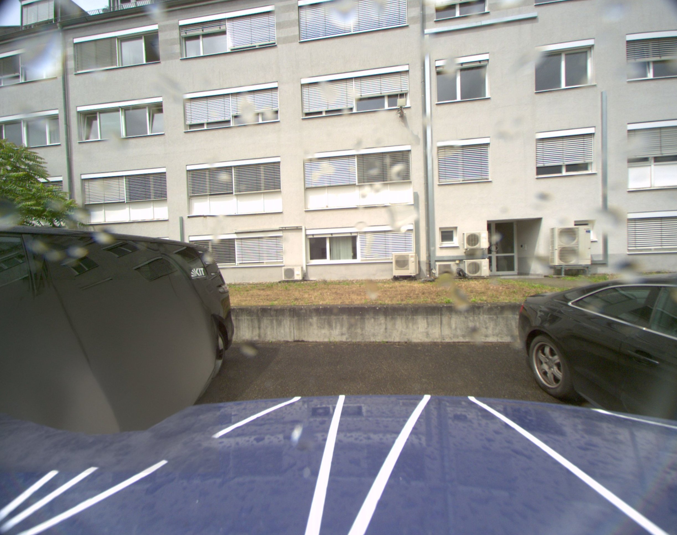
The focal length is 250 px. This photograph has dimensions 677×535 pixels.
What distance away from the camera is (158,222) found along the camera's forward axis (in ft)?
37.2

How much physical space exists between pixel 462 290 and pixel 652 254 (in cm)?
759

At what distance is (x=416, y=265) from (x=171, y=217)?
1052cm

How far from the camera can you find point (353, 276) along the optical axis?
33.0 ft

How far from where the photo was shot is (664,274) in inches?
333

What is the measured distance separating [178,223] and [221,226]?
2014 millimetres

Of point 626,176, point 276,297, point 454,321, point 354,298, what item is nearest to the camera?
point 454,321

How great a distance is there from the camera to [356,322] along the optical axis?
4546 millimetres

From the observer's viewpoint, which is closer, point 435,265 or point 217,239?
point 435,265

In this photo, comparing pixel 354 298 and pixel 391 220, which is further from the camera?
pixel 391 220

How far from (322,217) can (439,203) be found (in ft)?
14.9

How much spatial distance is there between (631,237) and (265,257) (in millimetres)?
13453

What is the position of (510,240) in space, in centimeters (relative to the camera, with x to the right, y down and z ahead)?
(790, -123, 1144)

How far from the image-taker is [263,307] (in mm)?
5783

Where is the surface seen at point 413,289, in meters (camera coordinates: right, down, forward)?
(2.42, 0.71, 8.06)

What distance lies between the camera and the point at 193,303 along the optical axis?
3168 mm

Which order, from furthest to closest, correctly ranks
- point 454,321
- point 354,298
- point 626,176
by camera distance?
point 626,176, point 354,298, point 454,321

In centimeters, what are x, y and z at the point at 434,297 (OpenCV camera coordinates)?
(230, 74, 602)

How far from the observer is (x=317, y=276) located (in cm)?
1028

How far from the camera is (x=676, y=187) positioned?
28.0 ft

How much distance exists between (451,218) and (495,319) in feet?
20.2

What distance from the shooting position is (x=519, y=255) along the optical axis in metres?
10.6
